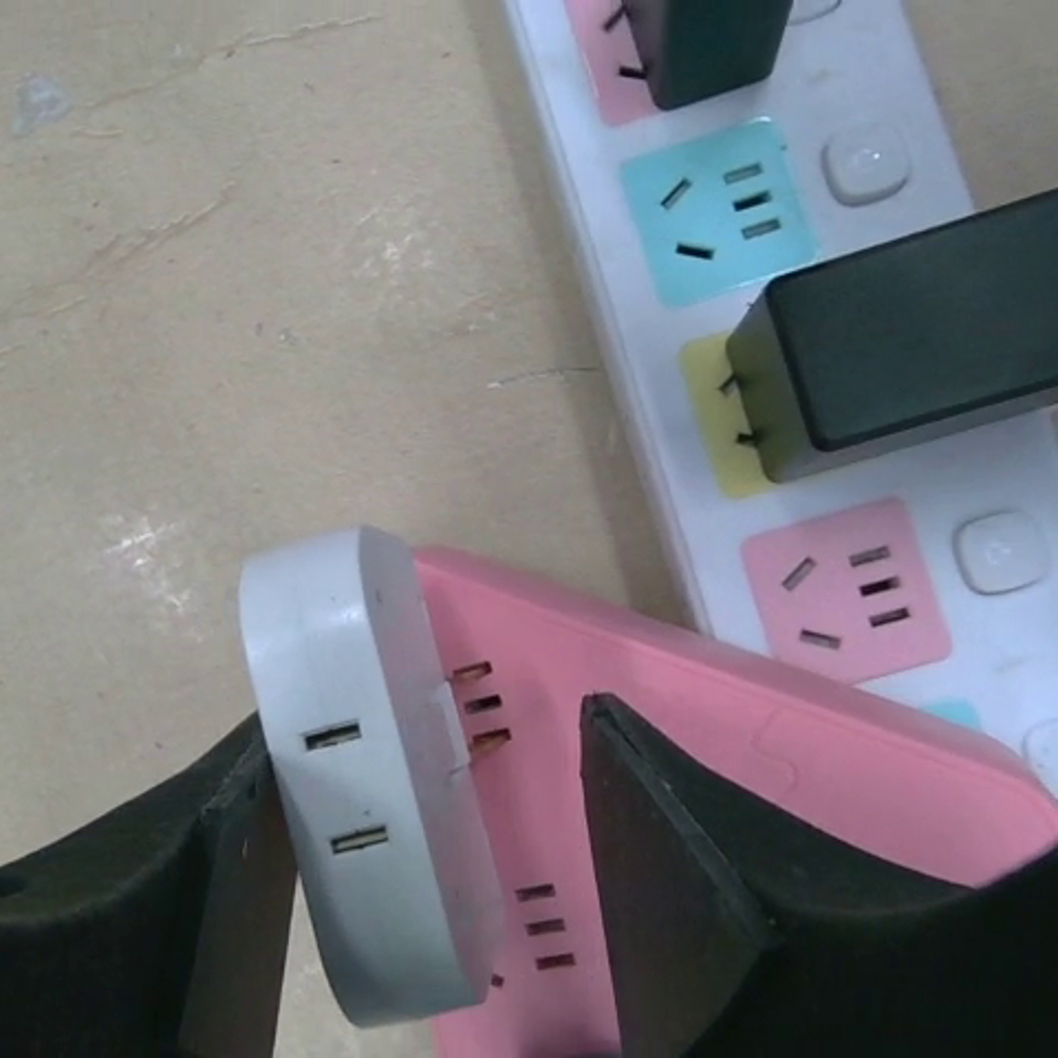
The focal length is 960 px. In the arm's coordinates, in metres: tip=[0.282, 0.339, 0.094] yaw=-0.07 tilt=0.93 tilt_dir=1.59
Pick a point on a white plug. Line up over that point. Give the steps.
White plug: at (360, 717)
Where the gripper would land: (446, 711)
Gap right in the picture ~ -0.006 m
Gap up in the picture ~ 0.002 m
Picture right, in the arm's axes = (cos(yaw), sin(yaw)) = (cos(-0.07), sin(-0.07)) = (0.998, -0.070)
Picture up, in the arm's axes = (-sin(yaw), cos(yaw)) = (0.070, 0.998)
Move = gap right * picture right + gap up * picture up = -0.006 * (0.998, -0.070) + 0.002 * (0.070, 0.998) = (-0.006, 0.002) m
Target = tip + move = (0.282, 0.339) + (-0.006, 0.002) = (0.276, 0.341) m
Length of the move = sqrt((-0.006)**2 + 0.002**2) = 0.006 m
Lined up to begin with (within 0.02 m)? 0.006 < 0.02, so yes
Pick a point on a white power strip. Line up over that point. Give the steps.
White power strip: at (735, 188)
Where the gripper would land: (446, 711)
Gap right in the picture ~ 0.055 m
Gap up in the picture ~ 0.105 m
Picture right, in the arm's axes = (cos(yaw), sin(yaw)) = (cos(-0.07), sin(-0.07)) = (0.998, -0.070)
Picture up, in the arm's axes = (-sin(yaw), cos(yaw)) = (0.070, 0.998)
Move = gap right * picture right + gap up * picture up = 0.055 * (0.998, -0.070) + 0.105 * (0.070, 0.998) = (0.062, 0.101) m
Target = tip + move = (0.282, 0.339) + (0.062, 0.101) = (0.344, 0.440) m
Length of the move = sqrt(0.062**2 + 0.101**2) = 0.119 m
Lined up to begin with (within 0.02 m)? 0.119 >= 0.02, so no
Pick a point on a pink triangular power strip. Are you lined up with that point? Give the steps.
Pink triangular power strip: at (898, 781)
Where the gripper would land: (446, 711)
Gap right in the picture ~ 0.071 m
Gap up in the picture ~ -0.012 m
Picture right, in the arm's axes = (cos(yaw), sin(yaw)) = (cos(-0.07), sin(-0.07)) = (0.998, -0.070)
Picture up, in the arm's axes = (-sin(yaw), cos(yaw)) = (0.070, 0.998)
Move = gap right * picture right + gap up * picture up = 0.071 * (0.998, -0.070) + (-0.012) * (0.070, 0.998) = (0.070, -0.017) m
Target = tip + move = (0.282, 0.339) + (0.070, -0.017) = (0.352, 0.322) m
Length of the move = sqrt(0.070**2 + (-0.017)**2) = 0.072 m
Lined up (within 0.02 m)? 0.072 >= 0.02, so no
